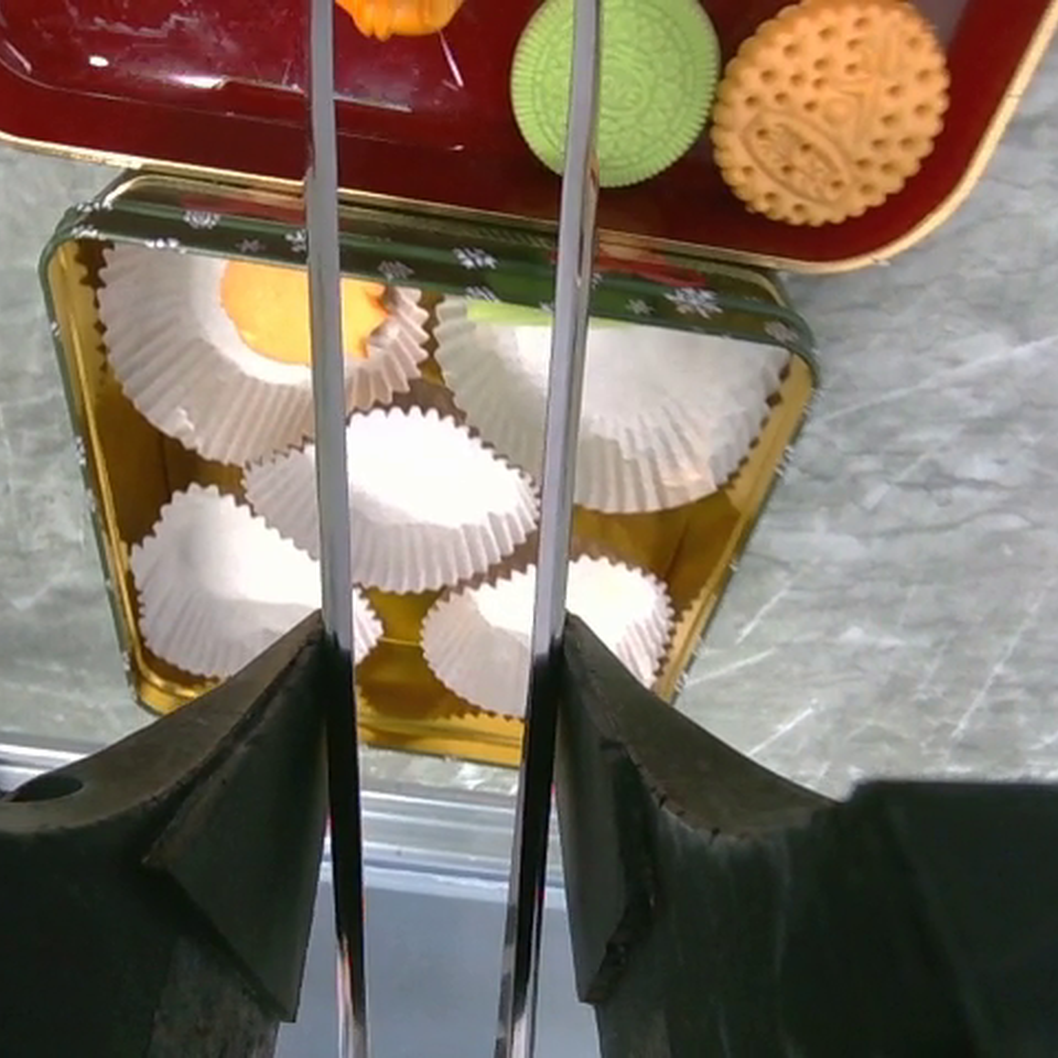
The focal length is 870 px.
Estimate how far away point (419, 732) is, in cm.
29.4
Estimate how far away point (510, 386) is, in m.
0.238
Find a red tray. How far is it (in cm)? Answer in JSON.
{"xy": [122, 82], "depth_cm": 20.4}
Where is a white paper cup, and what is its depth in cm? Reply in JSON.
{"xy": [206, 391], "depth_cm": 24.1}
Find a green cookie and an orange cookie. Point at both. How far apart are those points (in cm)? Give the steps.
Green cookie: pixel (657, 42), depth ≈ 18.1 cm
Orange cookie: pixel (834, 98), depth ≈ 18.4 cm
Offset in the image plane ≈ 4.0 cm
Depth offset = 18.4 - 18.1 = 0.3 cm
Straight-line distance = √(offset in the image plane² + depth offset²) = √(4.0² + 0.3²) = 4.0 cm
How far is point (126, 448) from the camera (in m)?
0.233
